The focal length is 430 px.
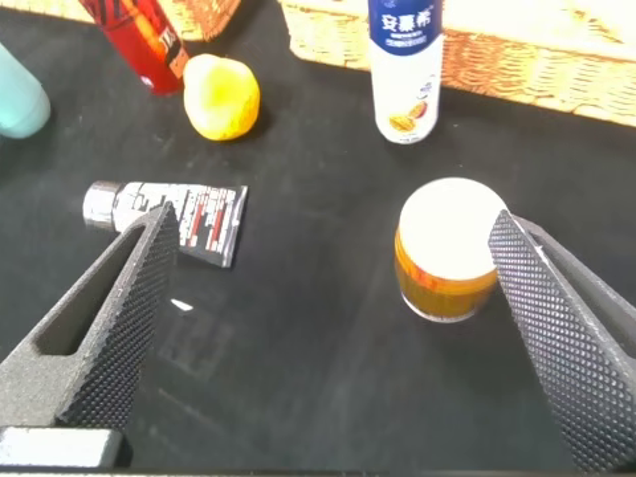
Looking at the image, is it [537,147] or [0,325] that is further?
[0,325]

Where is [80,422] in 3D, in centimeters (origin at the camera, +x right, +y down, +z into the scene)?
(-4.1, 3.2, 7.2)

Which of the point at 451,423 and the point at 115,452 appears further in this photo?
the point at 451,423

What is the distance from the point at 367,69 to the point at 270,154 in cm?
12.2

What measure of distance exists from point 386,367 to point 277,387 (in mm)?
79

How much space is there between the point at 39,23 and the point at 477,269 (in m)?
0.630

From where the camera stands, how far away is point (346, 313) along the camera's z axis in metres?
0.318

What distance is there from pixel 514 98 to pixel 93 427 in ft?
1.239

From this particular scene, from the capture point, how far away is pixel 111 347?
0.275ft

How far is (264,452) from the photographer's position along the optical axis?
0.957ft

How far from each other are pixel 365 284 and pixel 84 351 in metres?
0.258

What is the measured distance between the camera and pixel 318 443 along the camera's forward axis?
0.287 m

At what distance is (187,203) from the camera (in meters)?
0.361

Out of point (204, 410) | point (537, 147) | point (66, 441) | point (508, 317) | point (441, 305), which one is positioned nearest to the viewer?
point (66, 441)

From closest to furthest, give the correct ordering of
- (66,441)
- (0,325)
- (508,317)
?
(66,441) < (508,317) < (0,325)

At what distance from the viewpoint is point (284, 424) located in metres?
0.296

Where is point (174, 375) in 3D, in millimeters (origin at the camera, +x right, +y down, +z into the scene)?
(-111, 106, 327)

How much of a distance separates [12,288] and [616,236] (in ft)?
1.646

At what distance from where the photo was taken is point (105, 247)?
389 millimetres

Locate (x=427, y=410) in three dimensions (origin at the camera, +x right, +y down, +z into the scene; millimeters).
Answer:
(71, 112, 281)

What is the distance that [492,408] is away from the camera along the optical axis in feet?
0.894

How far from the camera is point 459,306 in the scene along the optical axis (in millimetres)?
264

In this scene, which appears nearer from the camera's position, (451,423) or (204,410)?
(451,423)
